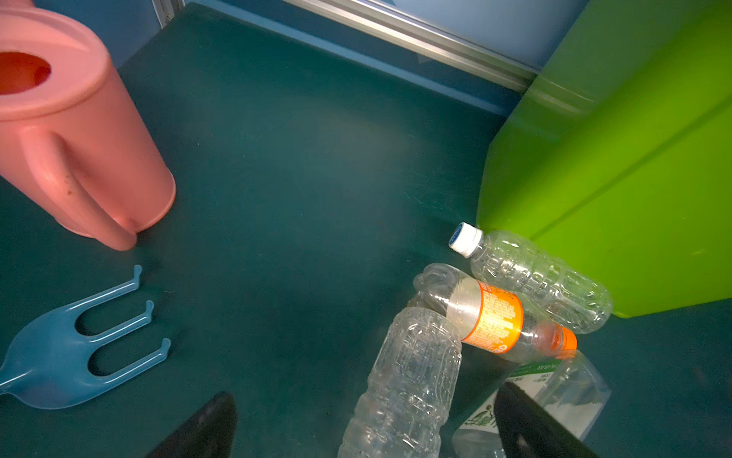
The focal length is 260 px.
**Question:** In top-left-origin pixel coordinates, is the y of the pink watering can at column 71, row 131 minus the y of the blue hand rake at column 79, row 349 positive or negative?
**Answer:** Negative.

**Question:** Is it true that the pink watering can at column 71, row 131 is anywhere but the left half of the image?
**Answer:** No.

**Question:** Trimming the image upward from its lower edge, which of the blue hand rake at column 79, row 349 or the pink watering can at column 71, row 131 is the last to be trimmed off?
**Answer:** The pink watering can.

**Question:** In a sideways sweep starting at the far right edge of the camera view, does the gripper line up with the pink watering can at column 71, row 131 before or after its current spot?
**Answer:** After.

